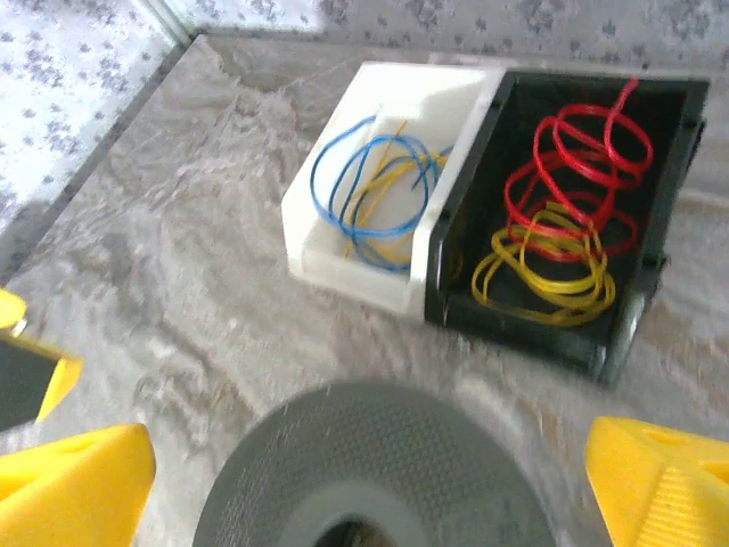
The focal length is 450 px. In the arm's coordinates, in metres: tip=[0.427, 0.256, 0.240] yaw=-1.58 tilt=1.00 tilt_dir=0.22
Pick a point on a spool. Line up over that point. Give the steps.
Spool: pixel (376, 456)
Going straight down, the gripper lands at: (475, 490)
Error right in the picture ~ -0.051 m
Error up in the picture ~ 0.019 m
Picture right, in the arm's axes = (cos(yaw), sin(yaw)) = (cos(-1.58), sin(-1.58)) = (-0.009, -1.000)
Picture up, in the arm's axes = (-sin(yaw), cos(yaw)) = (1.000, -0.009)
Move = error right * picture right + error up * picture up = -0.051 * (-0.009, -1.000) + 0.019 * (1.000, -0.009) = (0.019, 0.051) m
New position = tip + move = (0.427, 0.256) + (0.019, 0.051) = (0.446, 0.307) m
Length of the move = sqrt(0.019**2 + 0.051**2) = 0.054 m
Lined up before moving (within 0.02 m)? 0.054 >= 0.02, so no
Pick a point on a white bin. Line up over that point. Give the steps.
White bin: pixel (383, 86)
Going straight down, the gripper lands at: (475, 490)
Error right in the picture ~ -0.033 m
Error up in the picture ~ 0.304 m
Picture right, in the arm's axes = (cos(yaw), sin(yaw)) = (cos(-1.58), sin(-1.58)) = (-0.009, -1.000)
Picture up, in the arm's axes = (-sin(yaw), cos(yaw)) = (1.000, -0.009)
Move = error right * picture right + error up * picture up = -0.033 * (-0.009, -1.000) + 0.304 * (1.000, -0.009) = (0.304, 0.030) m
New position = tip + move = (0.427, 0.256) + (0.304, 0.030) = (0.731, 0.286) m
Length of the move = sqrt(0.304**2 + 0.030**2) = 0.305 m
Lined up before moving (within 0.02 m)? 0.305 >= 0.02, so no
